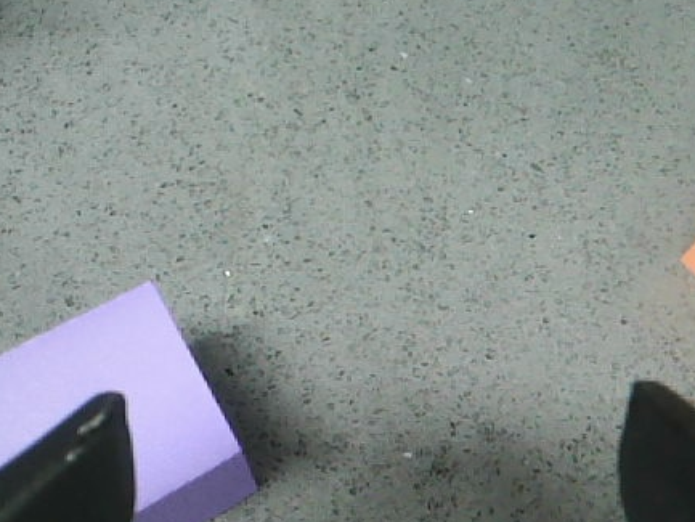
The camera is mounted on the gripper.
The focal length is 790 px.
Is the gap between the camera and point (198, 254) smaller than 63 centimetres?

Yes.

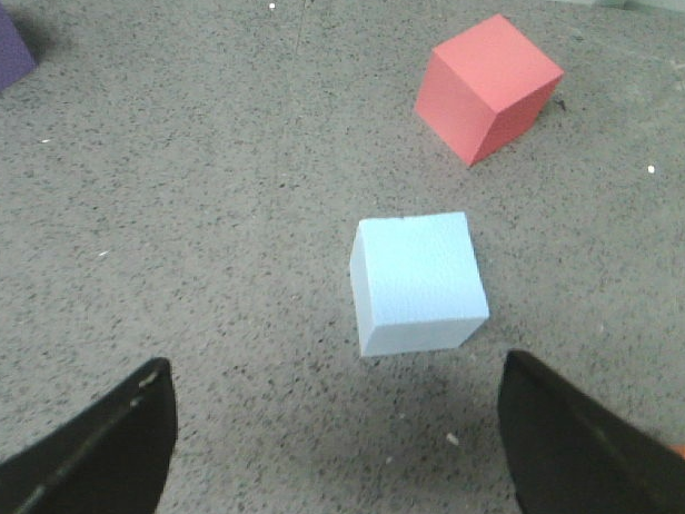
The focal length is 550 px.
Is the gap between the camera and point (27, 438) smaller than 18 centimetres?

No.

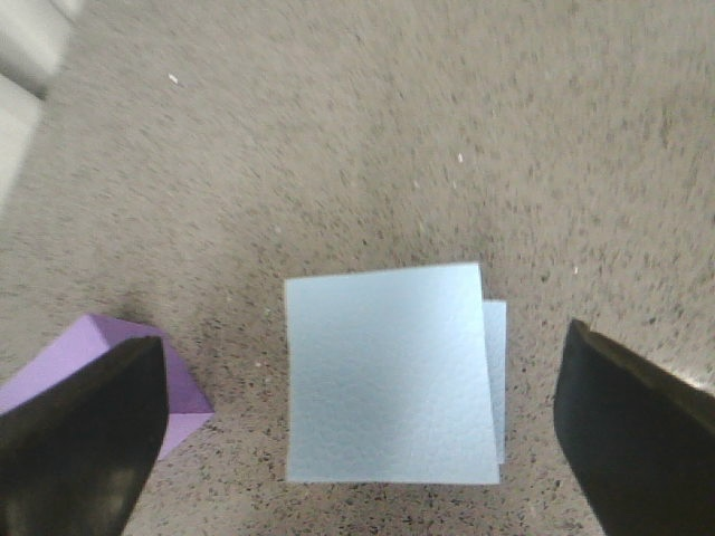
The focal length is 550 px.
Is the gap between the camera and point (37, 472) smaller than 10 centimetres?

Yes.

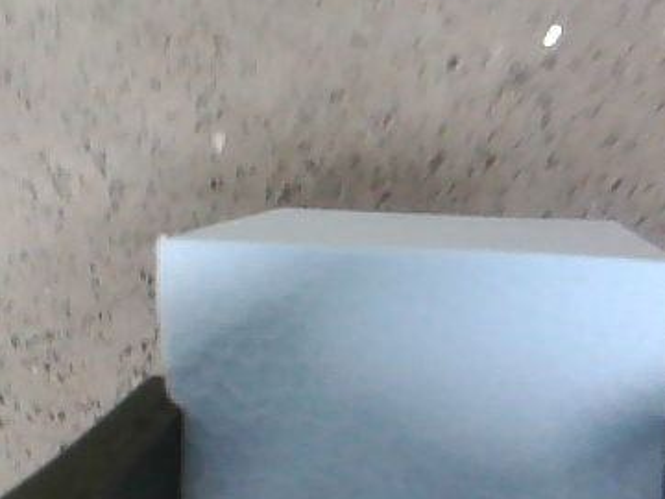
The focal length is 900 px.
Is the gap between the camera and point (48, 158) smaller than 10 centimetres?

No.

